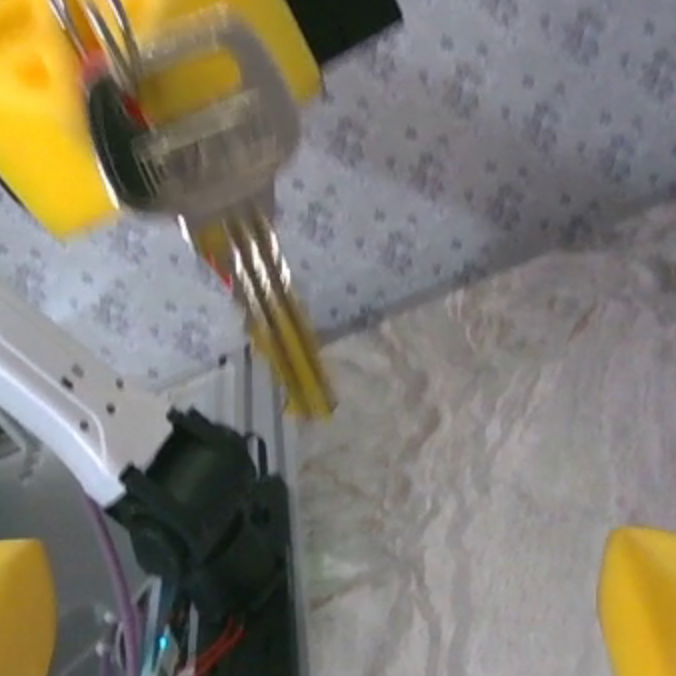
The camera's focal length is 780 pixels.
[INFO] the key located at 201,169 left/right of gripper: left
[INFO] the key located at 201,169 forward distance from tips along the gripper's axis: 2.6 centimetres
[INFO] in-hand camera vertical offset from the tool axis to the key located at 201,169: 4.2 centimetres up
